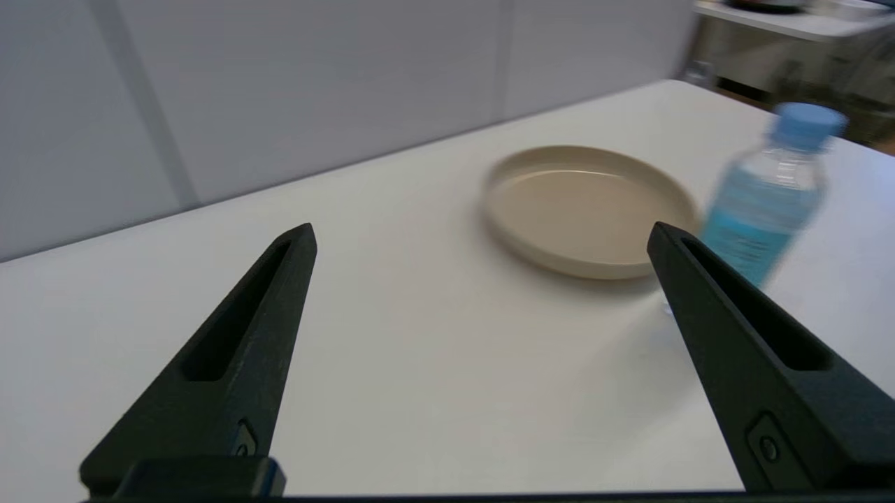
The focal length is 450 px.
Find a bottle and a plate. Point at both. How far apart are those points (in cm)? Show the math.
Bottle: pixel (766, 196), depth ≈ 28.2 cm
Plate: pixel (587, 210), depth ≈ 48.1 cm
Difference across the image ≈ 5.6 cm
Depth difference = 48.1 − 28.2 = 19.9 cm
Total distance = √(difference across the image² + depth difference²) = √(5.6² + 19.9²) = 20.7 cm
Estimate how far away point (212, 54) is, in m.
0.414
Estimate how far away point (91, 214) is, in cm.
43.1
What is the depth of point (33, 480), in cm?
26.7
